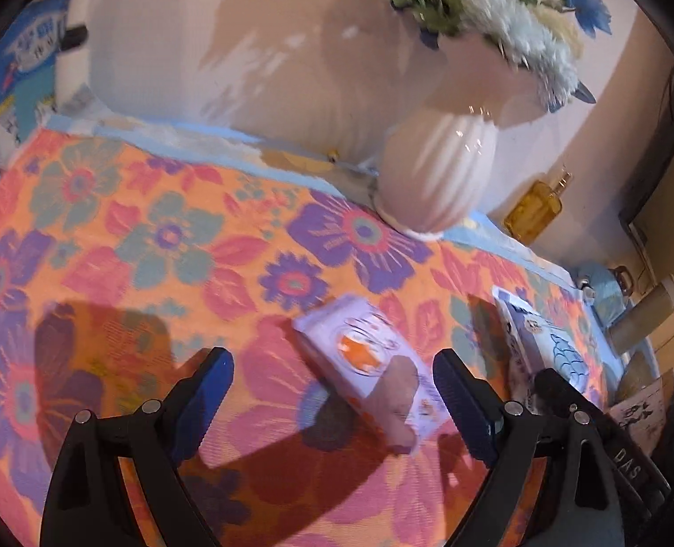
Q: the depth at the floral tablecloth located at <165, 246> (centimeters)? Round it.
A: The camera is 14 cm from the floral tablecloth located at <165, 246>.
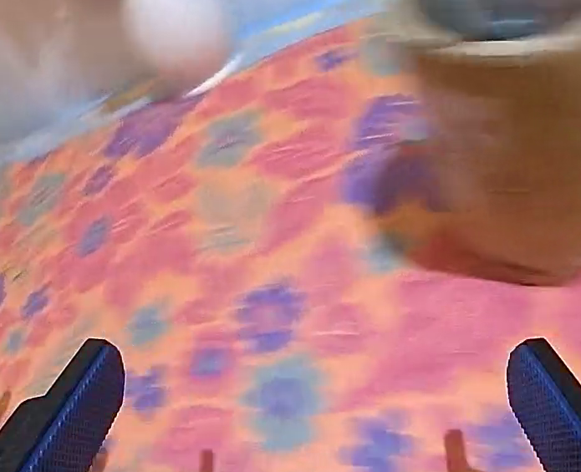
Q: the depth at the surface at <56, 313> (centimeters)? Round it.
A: The camera is 35 cm from the surface at <56, 313>.
